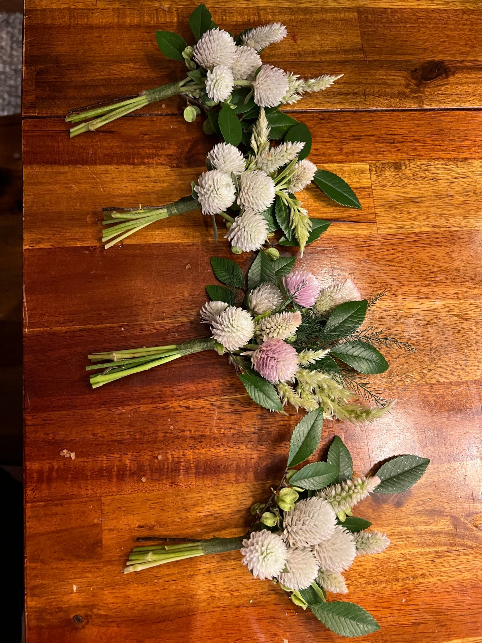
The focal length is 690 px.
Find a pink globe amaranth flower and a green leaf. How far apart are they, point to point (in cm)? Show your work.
Pink globe amaranth flower: at (276, 361), depth ≈ 33.5 cm
Green leaf: at (345, 618), depth ≈ 33.3 cm
Gap in the image plane ≈ 12.8 cm
Depth gap = 33.5 − 33.3 = 0.2 cm
Distance = √(gap in the image plane² + depth gap²) = √(12.8² + 0.2²) = 12.8 cm
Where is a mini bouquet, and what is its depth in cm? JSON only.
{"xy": [280, 341], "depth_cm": 33.8}
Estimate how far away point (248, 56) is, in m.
0.362
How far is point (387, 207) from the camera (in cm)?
38.8
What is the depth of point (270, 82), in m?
0.357
